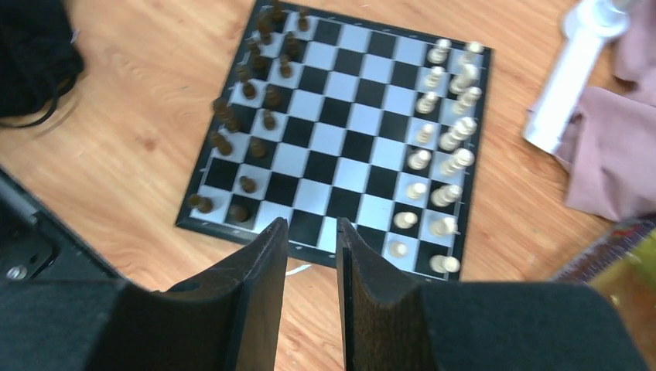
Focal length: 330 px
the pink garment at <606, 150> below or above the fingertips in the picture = Above
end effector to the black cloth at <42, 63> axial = 24.5 cm
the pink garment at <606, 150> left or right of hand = Right
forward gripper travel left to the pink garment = 16.0 cm
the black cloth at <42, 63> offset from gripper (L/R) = 29.9 cm left
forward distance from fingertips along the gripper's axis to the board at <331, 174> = 14.5 cm
